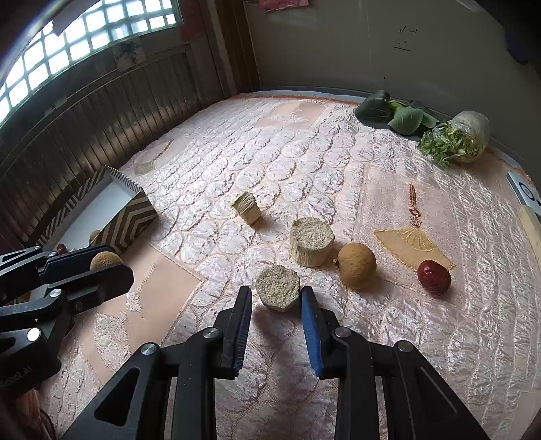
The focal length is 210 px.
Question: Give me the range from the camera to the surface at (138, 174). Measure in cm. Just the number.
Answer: 28.5

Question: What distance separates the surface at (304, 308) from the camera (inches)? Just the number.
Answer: 4.0

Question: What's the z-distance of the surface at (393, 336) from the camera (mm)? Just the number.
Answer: 102

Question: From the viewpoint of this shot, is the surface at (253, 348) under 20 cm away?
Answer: Yes

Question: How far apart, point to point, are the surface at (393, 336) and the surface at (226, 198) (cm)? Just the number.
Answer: 18.4

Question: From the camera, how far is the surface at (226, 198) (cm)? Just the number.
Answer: 20.0

